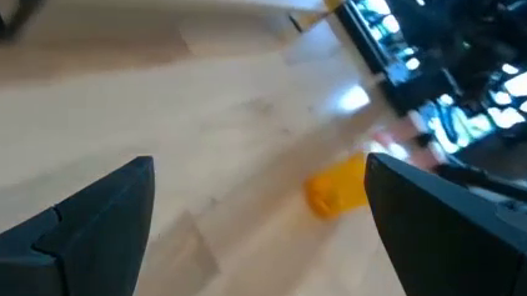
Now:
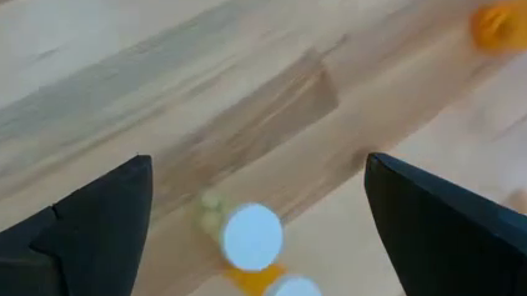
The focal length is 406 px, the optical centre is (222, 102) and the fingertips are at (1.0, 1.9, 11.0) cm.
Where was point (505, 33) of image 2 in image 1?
[332, 201]
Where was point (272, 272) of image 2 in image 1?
out of view
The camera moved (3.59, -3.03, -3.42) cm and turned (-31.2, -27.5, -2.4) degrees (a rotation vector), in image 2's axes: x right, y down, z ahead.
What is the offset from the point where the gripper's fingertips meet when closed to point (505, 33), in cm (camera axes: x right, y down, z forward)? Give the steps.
In image 1: (332, 201)
Lens distortion: small
Corrected for the turn = (332, 201) rotated by (31.2, 27.5, 2.4) degrees = (604, -24)
Parallax in x = 604 - 505 = 99 px
Pixels from centre = 604 - 222 = 382 px
Depth = (focal length * move right - pixels from centre * move ahead) / parallax = (406 * 3.59 - 382 * (-3.42)) / 99 = (1457.54 - (-1306.44)) / 99 = 2763.98 / 99 = 27.9 cm
Right of the camera ≈ 19.7 cm
Down from the camera ≈ -4.9 cm
From the fingertips = (right, down, depth) - fingertips = (19.7, -4.9, 27.9) - (1.0, 1.9, 11.0) = (18.7, -6.8, 16.9) cm
Between the fingers? no
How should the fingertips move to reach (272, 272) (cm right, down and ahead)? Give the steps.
In image 1: out of view, so can't triangulate
Depth by eye ≈ 18.6 cm
Right of the camera = (x - centre x) * depth / focal length = (272 - 222) * 18.6 / 406 = 2.3 cm
Down from the camera = (y - centre y) * depth / focal length = (272 - 102) * 18.6 / 406 = 7.8 cm
From the fingertips = (right, down, depth) - fingertips = (2.3, 7.8, 18.6) - (1.0, 1.9, 11.0) = (1.3, 5.9, 7.6) cm
Between the fingers? no
